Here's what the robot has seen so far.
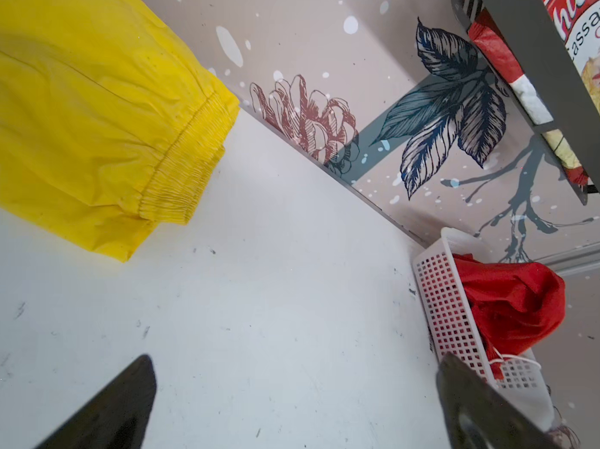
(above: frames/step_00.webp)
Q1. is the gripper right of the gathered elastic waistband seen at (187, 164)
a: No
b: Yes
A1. b

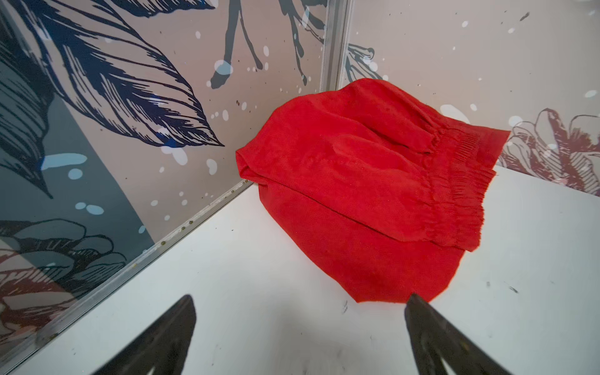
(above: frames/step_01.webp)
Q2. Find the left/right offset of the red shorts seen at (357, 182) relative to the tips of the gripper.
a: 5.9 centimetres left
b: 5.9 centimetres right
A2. b

